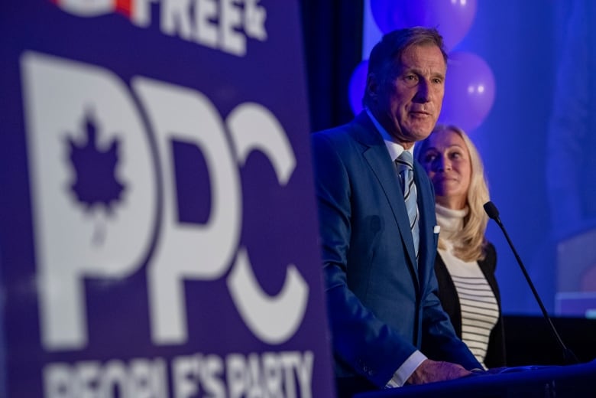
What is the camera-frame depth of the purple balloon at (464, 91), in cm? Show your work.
Edges: (475, 54), (463, 129)
Actual span across the line of sight ≈ 27.6 cm
Span in pixels = √((475 − 463)² + (129 − 54)²) = 76 px
Focal length ≈ 970 px
Distance from the camera = focal length × actual span ÷ span in pixels = 970 × 27.6 ÷ 76 = 352.3 cm
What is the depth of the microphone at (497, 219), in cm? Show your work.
Edges: (486, 202), (573, 363)
Actual span across the line of sight ≈ 41.2 cm
Span in pixels = √((573 − 486)² + (363 − 202)²) = 183 px
Distance from the camera = focal length × actual span ÷ span in pixels = 970 × 41.2 ÷ 183 = 218.4 cm
